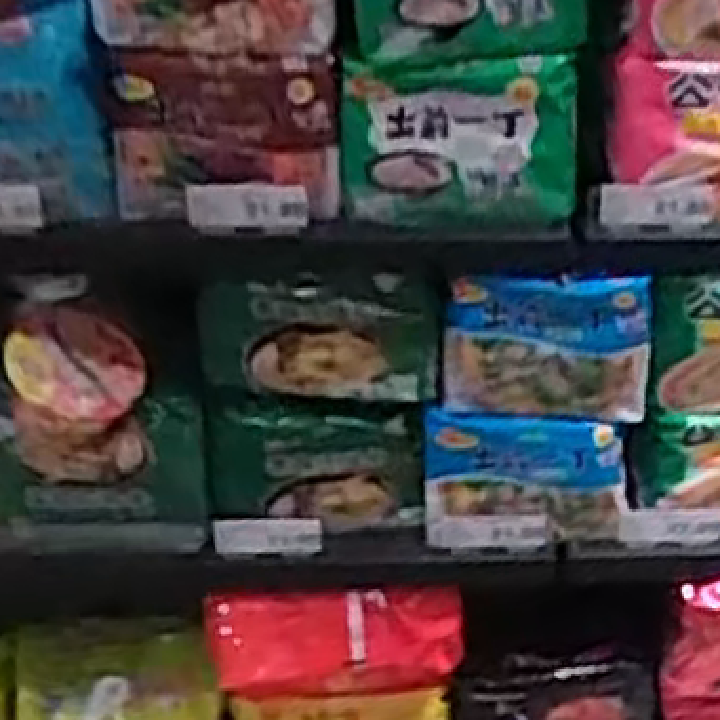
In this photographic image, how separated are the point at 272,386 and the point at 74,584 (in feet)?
1.061

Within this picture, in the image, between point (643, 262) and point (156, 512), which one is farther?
point (156, 512)

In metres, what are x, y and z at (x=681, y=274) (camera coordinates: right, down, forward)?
(0.251, -0.067, 1.124)

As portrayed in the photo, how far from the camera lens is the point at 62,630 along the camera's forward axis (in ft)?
4.624

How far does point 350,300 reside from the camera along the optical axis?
1.163 meters

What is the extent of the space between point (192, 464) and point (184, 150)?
0.877 feet

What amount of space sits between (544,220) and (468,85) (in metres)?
0.123

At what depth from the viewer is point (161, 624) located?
1.434 metres

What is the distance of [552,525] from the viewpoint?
124.5cm

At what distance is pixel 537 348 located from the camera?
3.817 feet

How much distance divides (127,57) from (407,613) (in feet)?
1.693

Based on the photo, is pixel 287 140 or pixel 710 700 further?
pixel 710 700

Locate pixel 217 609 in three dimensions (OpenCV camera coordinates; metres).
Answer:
(-0.123, 0.218, 1.279)

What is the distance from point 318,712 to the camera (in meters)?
1.324

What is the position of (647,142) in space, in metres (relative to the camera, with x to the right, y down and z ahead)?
(0.225, -0.171, 1.132)

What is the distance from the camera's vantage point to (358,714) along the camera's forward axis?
4.368 ft

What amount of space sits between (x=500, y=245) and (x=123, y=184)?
29.4 cm

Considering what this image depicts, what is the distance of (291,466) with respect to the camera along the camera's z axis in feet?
4.051

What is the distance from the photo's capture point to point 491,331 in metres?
1.169

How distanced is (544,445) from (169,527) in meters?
0.343
